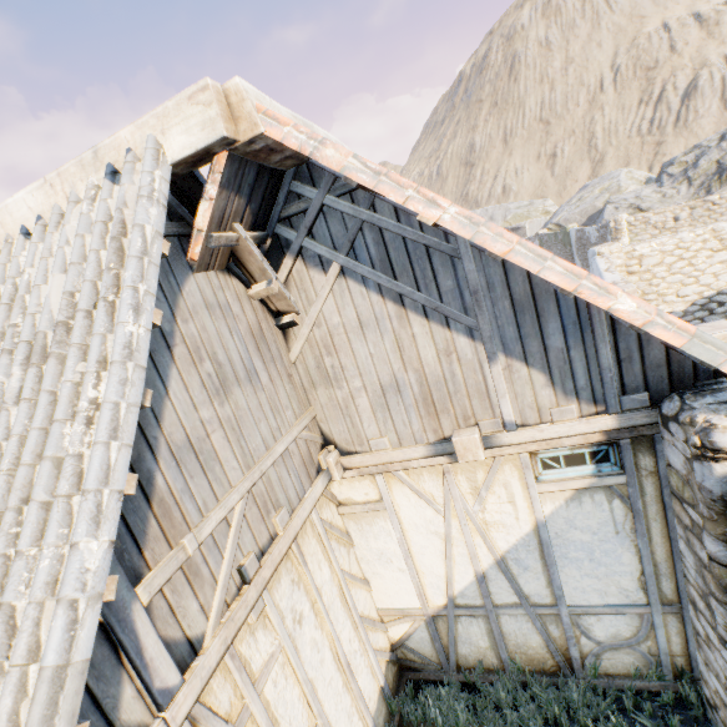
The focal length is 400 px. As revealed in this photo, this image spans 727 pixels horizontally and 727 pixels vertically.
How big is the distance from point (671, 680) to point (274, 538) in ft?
13.2

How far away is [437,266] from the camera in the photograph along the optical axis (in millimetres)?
3184

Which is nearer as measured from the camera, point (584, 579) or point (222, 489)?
point (222, 489)

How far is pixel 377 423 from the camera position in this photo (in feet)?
12.5

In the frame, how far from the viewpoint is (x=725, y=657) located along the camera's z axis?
115 inches

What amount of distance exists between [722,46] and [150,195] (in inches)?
2842

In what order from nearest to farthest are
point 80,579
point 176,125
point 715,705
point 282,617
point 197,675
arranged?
point 80,579 → point 197,675 → point 176,125 → point 282,617 → point 715,705

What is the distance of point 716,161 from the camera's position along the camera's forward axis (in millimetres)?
23603

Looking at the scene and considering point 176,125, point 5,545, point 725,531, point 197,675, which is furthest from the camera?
point 725,531

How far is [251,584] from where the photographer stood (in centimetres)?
260

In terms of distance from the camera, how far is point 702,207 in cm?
1846

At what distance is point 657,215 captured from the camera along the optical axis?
19.6 m

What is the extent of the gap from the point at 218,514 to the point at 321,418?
62.3 inches

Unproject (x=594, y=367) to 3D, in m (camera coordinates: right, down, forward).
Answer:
(1.79, 0.03, 3.09)

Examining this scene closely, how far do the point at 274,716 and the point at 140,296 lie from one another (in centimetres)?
302

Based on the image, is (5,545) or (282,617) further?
(282,617)

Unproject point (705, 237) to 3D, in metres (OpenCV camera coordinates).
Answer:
(9.45, -3.48, 11.03)

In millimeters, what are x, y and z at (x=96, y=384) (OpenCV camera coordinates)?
(-1302, 105, 1952)

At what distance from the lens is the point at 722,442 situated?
7.85 ft

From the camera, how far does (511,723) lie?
394 cm

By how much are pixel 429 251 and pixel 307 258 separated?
1063 mm

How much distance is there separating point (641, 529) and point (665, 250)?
11.0m

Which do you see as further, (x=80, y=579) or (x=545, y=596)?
(x=545, y=596)
